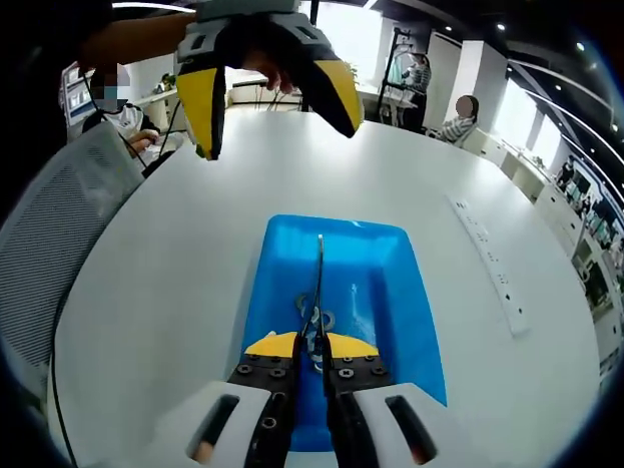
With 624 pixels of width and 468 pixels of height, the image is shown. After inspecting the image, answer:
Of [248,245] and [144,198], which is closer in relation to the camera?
[248,245]

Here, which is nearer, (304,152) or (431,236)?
(431,236)

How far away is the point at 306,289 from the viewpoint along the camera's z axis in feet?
0.61

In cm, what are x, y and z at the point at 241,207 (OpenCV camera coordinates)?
(-9.0, -3.4, 26.1)

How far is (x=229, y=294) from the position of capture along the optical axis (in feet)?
0.57

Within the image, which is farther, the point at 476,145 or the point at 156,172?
the point at 476,145

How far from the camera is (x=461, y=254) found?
240 millimetres

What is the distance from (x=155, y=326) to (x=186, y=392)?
6.7 cm

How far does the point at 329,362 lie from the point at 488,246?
13.22 inches

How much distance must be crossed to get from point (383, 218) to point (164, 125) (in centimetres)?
392.4

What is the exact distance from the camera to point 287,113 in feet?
2.07

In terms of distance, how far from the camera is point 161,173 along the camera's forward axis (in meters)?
0.32

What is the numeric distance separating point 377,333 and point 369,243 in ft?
0.27

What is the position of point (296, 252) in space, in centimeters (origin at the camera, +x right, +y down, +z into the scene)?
(-1.4, 1.7, 19.7)

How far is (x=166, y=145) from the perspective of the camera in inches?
33.05

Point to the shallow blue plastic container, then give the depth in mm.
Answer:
[383, 285], 191 mm

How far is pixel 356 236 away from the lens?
18.5 cm

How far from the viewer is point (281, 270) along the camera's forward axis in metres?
0.20
